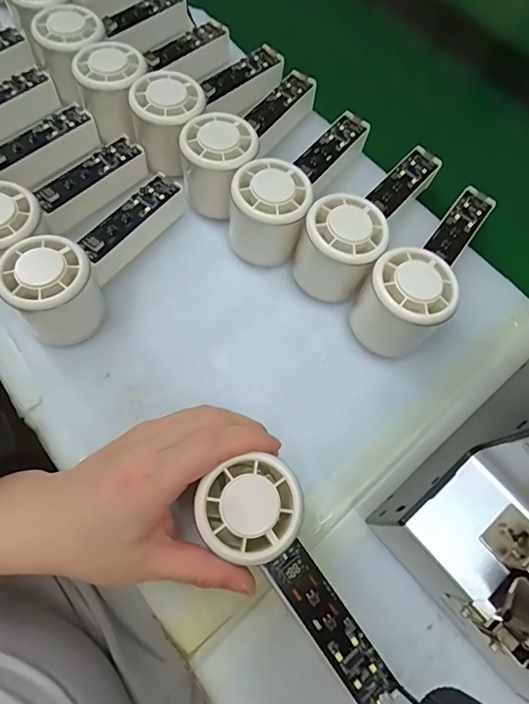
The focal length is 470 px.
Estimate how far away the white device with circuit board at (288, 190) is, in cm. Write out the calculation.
Edge pixels: (346, 111), (246, 262)
True span: about 13.9 cm
Span in the image = sqrt((346 - 246)^2 + (262 - 111)^2) = 181 px
Depth = focal length * true span / span in the image = 470 * 13.9 / 181 = 36.1 cm
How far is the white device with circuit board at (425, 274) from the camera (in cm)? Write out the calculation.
Edge pixels: (471, 187), (377, 355)
True span: about 13.8 cm
Span in the image = sqrt((471 - 377)^2 + (355 - 187)^2) = 193 px
Depth = focal length * true span / span in the image = 470 * 13.8 / 193 = 33.6 cm
